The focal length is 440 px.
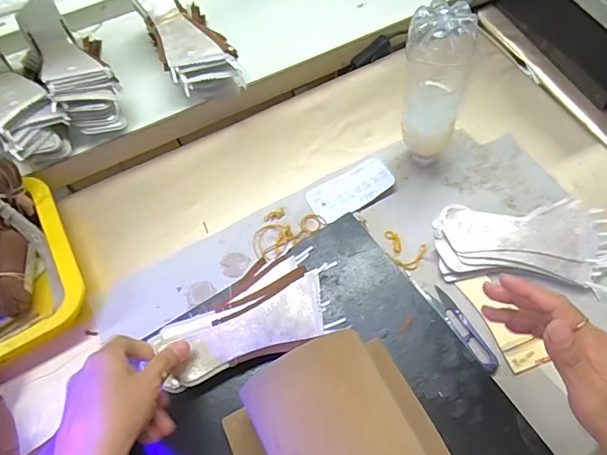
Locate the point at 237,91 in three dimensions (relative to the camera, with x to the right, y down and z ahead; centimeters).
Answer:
(-8.3, -17.5, 57.5)

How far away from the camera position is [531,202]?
19.84 inches

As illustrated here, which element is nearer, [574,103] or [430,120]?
[430,120]

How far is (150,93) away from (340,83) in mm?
251

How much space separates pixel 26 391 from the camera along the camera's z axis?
1.532 ft

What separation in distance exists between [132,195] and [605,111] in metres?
0.62

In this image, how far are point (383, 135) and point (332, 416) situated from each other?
0.37 m

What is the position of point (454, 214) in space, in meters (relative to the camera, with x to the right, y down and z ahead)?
(0.173, -0.015, 0.488)

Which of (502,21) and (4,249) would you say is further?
(502,21)

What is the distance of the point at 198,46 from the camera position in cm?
52.1

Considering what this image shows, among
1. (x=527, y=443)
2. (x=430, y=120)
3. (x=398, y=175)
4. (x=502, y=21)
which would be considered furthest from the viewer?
(x=502, y=21)

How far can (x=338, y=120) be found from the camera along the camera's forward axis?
0.58 meters

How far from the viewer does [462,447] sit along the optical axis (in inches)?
14.90

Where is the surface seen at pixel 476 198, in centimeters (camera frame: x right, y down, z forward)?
(20.8, -3.4, 51.2)

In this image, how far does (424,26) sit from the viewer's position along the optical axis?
374 millimetres

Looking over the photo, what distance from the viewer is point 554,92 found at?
0.58m

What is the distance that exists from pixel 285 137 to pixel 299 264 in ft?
0.63

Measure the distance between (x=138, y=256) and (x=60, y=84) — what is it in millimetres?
205

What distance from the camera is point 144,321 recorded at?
1.582 ft

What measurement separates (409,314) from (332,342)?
153 mm

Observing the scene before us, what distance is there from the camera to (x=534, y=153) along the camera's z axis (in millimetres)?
528

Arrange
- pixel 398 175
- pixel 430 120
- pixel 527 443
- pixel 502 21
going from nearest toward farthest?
1. pixel 527 443
2. pixel 430 120
3. pixel 398 175
4. pixel 502 21

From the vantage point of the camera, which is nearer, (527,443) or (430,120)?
(527,443)
